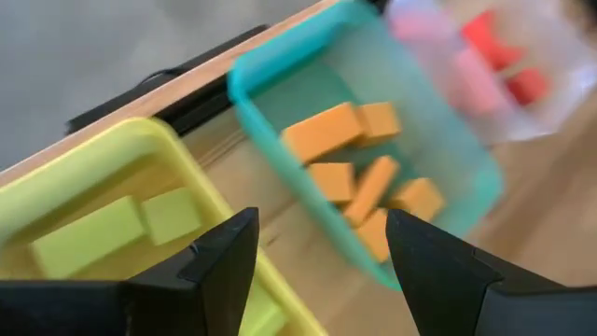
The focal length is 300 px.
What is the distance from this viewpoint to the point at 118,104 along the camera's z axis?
0.224 metres

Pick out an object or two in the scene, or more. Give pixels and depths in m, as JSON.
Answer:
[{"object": "red blocks", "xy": [480, 34], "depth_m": 0.308}, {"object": "orange blocks", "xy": [321, 133], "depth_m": 0.232}, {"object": "green blocks", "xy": [111, 232], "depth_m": 0.203}]

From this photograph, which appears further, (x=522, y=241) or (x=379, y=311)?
(x=522, y=241)

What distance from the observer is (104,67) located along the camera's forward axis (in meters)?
1.043

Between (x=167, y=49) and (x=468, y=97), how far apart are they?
113.2 centimetres

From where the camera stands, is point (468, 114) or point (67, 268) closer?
point (67, 268)

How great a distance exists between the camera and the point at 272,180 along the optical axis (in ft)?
0.806

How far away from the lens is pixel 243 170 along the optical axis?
24.1cm

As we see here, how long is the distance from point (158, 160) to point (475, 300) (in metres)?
0.212

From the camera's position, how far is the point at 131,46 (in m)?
1.086

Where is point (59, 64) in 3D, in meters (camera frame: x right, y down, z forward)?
(-0.812, -0.356, 1.006)

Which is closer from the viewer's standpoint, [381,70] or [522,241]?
[381,70]

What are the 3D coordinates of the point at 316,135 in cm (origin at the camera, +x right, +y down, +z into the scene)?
(1.2, -2.7, 23.0)

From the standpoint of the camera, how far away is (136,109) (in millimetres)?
222

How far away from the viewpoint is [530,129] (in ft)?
0.806

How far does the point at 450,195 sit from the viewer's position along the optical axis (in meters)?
0.265

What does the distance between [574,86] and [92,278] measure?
444 millimetres

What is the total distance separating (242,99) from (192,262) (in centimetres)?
14.3
